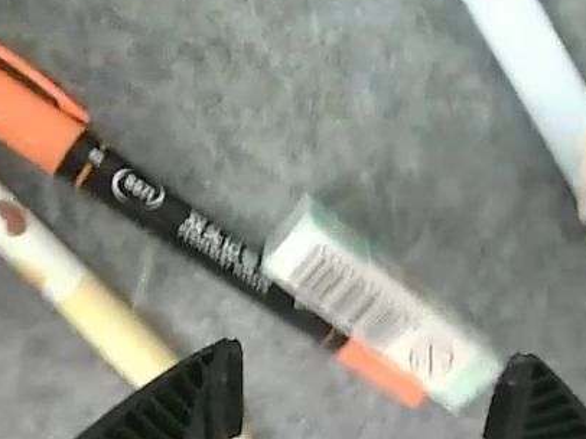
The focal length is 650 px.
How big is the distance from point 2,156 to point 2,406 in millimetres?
64

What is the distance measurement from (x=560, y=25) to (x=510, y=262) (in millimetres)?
55

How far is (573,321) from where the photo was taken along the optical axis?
0.536 ft

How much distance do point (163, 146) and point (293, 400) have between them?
0.072m

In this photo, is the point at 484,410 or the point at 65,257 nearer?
the point at 65,257

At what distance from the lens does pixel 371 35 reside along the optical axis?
14.3 cm

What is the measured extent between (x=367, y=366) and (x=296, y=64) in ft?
0.234

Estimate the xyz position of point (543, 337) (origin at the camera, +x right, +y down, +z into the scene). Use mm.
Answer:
(64, 30, 165)

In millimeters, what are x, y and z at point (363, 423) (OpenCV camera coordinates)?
(19, 54, 169)

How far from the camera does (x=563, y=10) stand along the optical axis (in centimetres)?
14.3

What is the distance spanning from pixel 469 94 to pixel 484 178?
2.0cm

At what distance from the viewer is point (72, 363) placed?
16.0 centimetres

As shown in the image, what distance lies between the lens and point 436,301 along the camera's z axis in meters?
0.158

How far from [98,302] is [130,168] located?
31 millimetres

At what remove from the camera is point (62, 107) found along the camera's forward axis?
139 millimetres

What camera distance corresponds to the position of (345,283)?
0.140m

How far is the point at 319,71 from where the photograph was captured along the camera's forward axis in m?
0.144

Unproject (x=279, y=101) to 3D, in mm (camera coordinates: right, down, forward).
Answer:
(-3, -26, 145)

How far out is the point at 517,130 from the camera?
150 millimetres

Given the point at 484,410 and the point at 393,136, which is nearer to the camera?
the point at 393,136

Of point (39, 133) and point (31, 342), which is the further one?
point (31, 342)
